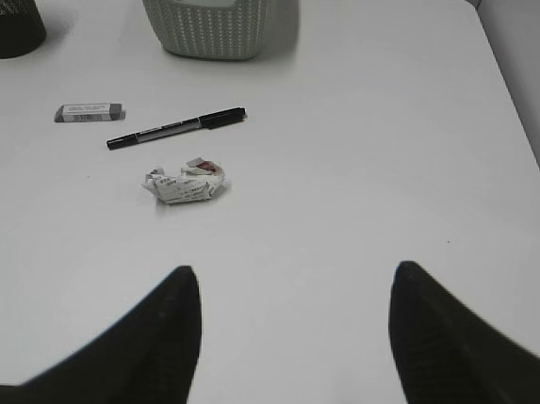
Relative to the grey-and-white eraser, is the pen holder at (214,27) up or down in the image? Answer: Up
Toward the grey-and-white eraser: must the pen holder at (214,27) shift left or right in the frame? Answer: Left
